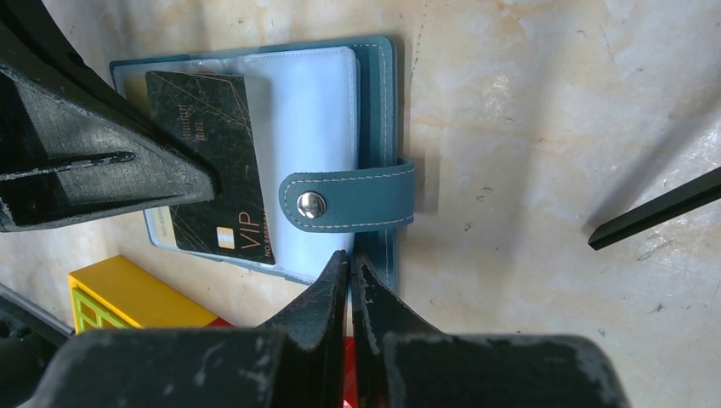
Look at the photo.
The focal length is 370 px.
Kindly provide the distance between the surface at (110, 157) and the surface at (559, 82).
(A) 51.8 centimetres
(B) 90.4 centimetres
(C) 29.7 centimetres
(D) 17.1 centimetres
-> D
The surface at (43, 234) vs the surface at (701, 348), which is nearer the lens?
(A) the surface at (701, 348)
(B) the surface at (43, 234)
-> A
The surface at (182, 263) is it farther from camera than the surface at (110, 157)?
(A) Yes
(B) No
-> A
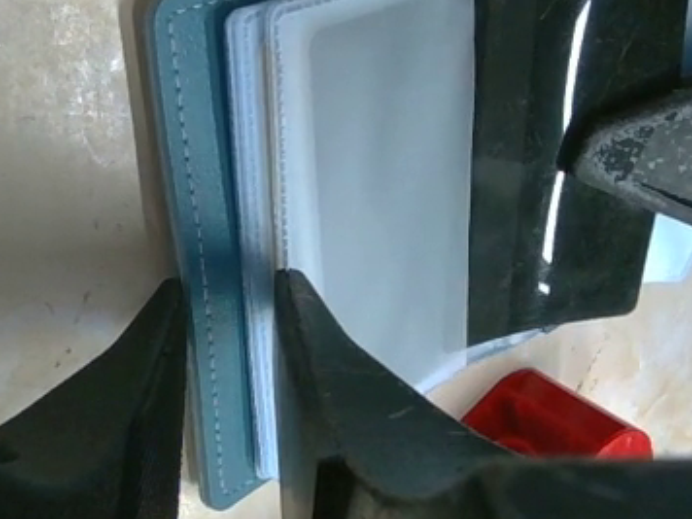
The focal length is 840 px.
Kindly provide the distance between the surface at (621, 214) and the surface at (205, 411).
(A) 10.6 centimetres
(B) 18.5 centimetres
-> A
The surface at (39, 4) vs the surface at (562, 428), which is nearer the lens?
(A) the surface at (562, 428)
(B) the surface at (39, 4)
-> B
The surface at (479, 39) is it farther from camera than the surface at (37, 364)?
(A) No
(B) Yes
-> B
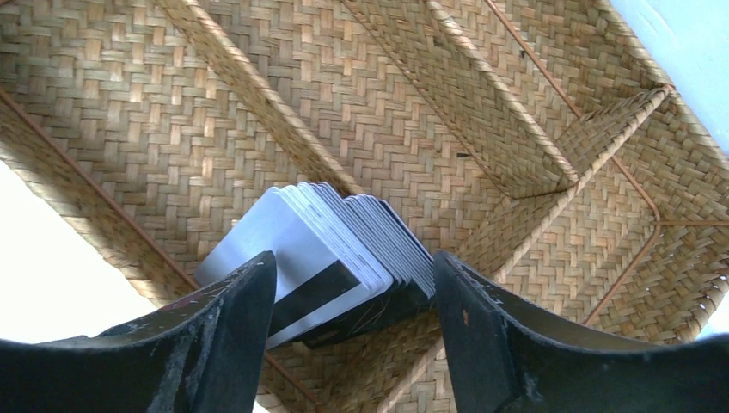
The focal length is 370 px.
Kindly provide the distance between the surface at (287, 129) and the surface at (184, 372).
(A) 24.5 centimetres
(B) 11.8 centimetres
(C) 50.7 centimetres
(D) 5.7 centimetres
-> B
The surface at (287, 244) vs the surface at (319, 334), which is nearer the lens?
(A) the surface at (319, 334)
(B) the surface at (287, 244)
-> B
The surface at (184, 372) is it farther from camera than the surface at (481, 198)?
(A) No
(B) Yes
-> A
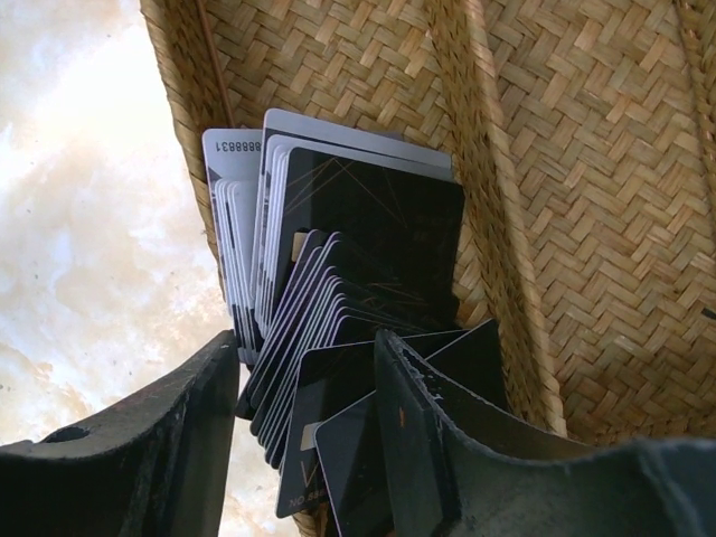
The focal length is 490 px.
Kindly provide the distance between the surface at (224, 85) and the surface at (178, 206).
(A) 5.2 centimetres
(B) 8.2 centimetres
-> A
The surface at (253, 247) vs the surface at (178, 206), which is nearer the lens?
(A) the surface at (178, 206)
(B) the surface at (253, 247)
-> B
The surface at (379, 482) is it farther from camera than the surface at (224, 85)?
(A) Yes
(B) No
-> B
